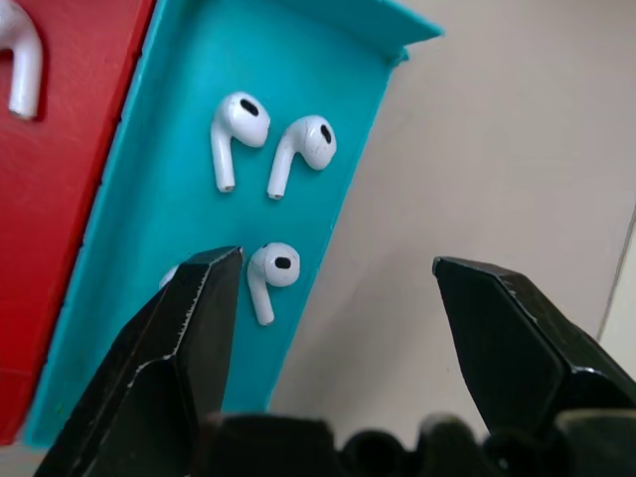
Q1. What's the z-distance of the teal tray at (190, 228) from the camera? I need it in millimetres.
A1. 133 mm.

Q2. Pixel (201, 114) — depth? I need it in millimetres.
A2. 127 mm.

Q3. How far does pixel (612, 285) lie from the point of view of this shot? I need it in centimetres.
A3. 18.0 cm.

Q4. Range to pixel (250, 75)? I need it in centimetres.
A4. 13.0 cm.

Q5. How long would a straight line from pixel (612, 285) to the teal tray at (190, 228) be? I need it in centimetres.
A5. 18.9 cm.

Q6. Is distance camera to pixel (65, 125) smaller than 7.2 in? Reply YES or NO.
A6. YES.

